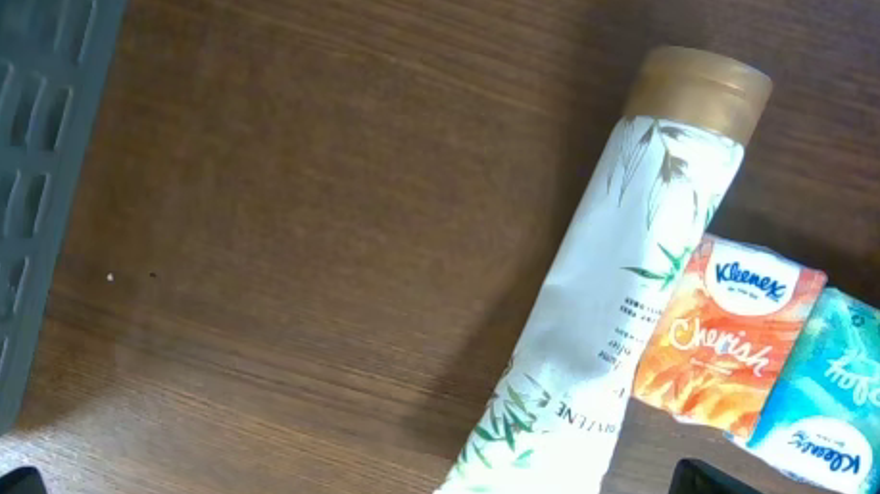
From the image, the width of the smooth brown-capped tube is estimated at 27 millimetres.
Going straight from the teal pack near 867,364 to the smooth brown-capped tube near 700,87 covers 129 millimetres.
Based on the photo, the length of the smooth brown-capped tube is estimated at 47 millimetres.
